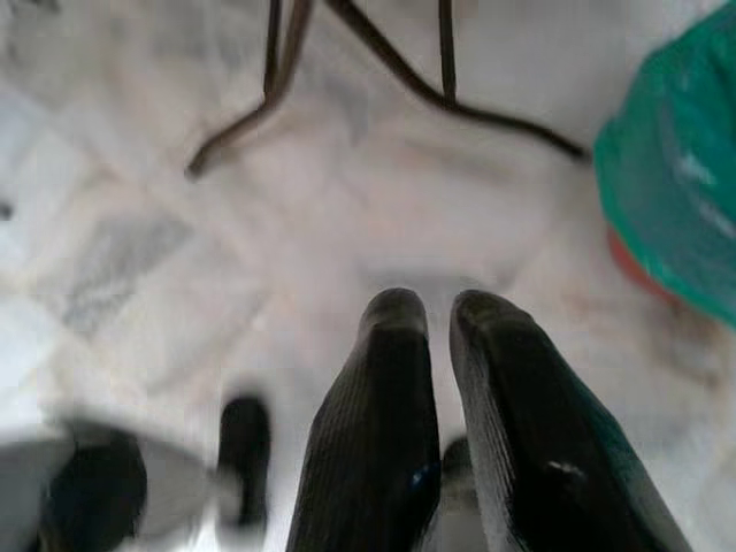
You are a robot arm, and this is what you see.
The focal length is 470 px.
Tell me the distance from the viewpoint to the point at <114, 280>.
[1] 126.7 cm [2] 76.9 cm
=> [2] 76.9 cm
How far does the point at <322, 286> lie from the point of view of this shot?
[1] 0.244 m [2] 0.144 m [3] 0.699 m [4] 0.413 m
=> [3] 0.699 m
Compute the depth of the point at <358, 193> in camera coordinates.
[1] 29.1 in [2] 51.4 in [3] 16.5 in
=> [1] 29.1 in
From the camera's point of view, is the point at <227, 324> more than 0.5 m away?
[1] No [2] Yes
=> [2] Yes
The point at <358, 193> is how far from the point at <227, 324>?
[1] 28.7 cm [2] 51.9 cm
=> [1] 28.7 cm
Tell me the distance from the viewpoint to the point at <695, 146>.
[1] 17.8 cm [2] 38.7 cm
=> [2] 38.7 cm
